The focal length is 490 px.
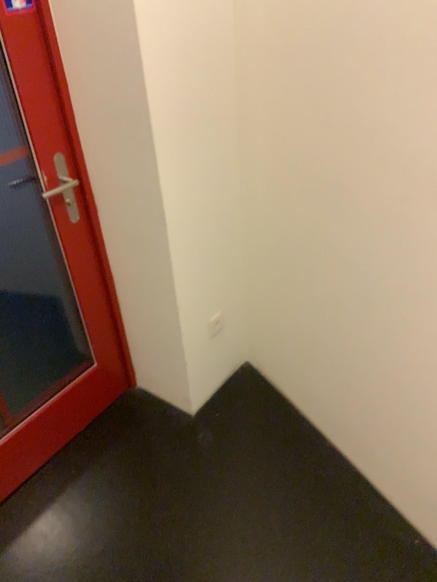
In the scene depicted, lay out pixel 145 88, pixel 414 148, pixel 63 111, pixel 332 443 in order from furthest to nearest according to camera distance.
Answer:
pixel 332 443, pixel 63 111, pixel 145 88, pixel 414 148

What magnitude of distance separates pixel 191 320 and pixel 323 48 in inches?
38.7

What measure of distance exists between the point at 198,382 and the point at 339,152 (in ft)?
3.52

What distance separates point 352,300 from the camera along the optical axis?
1427mm

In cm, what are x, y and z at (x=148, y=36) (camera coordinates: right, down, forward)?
(-17, -60, 119)

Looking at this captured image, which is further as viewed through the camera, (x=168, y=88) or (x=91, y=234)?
(x=91, y=234)

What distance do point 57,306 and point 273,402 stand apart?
51.4 inches

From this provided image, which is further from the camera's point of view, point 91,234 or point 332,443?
point 332,443

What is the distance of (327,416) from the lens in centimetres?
180

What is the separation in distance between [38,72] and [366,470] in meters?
1.62

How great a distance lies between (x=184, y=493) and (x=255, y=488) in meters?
0.25

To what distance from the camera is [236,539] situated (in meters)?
1.56

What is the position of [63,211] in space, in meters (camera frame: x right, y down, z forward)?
(-0.50, -0.24, 1.58)

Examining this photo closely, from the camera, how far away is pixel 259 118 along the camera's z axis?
1.50 metres

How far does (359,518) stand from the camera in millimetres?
1600

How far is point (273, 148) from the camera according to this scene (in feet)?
4.92

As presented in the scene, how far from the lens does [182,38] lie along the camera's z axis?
128 cm

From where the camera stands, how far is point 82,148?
1.52 meters

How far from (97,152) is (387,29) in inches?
34.1

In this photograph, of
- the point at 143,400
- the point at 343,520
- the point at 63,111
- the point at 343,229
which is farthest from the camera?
the point at 143,400

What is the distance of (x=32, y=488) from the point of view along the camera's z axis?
1.76 meters

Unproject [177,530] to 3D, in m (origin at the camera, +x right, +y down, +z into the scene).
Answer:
(-0.13, 0.80, 1.60)

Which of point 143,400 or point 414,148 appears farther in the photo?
point 143,400
